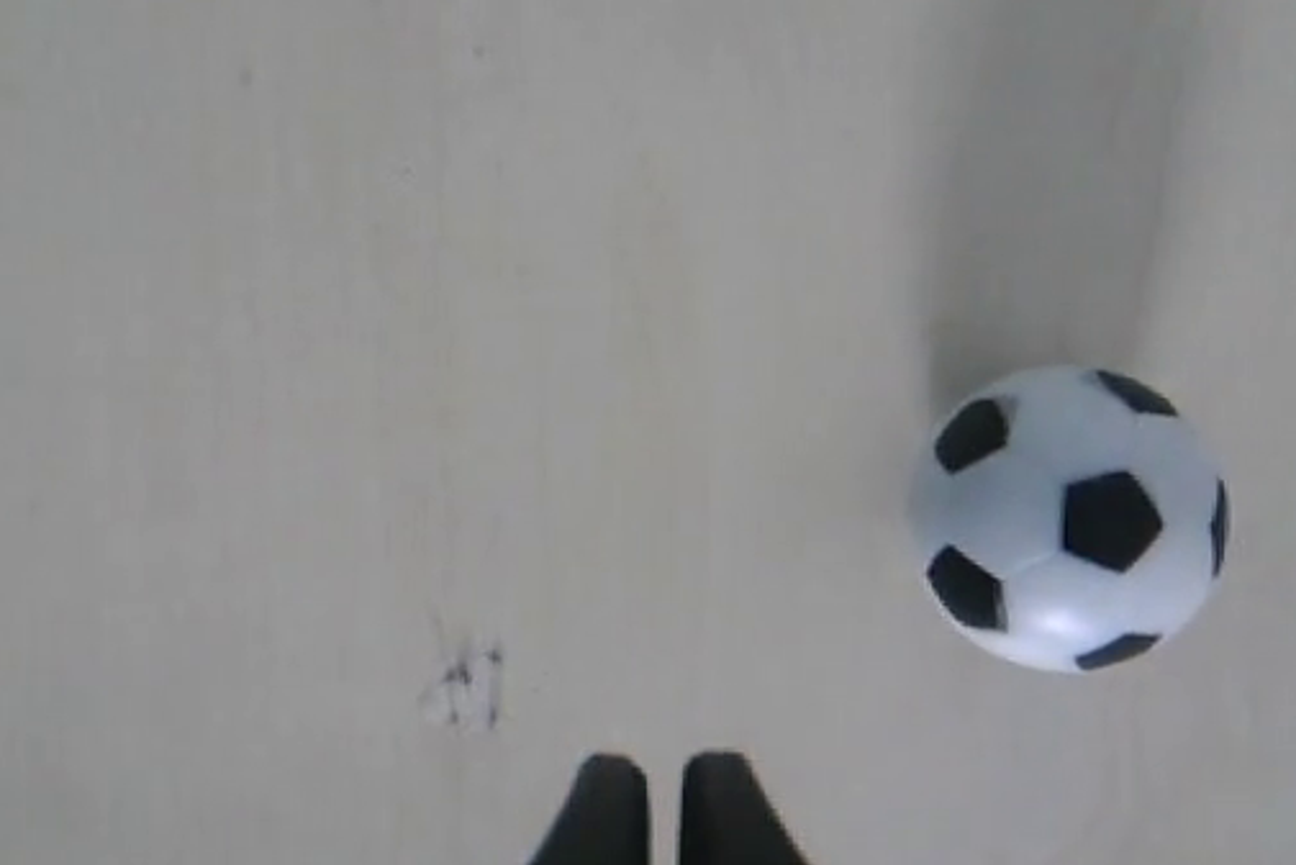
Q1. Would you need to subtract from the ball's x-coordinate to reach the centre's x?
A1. yes

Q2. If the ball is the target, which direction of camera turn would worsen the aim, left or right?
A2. left

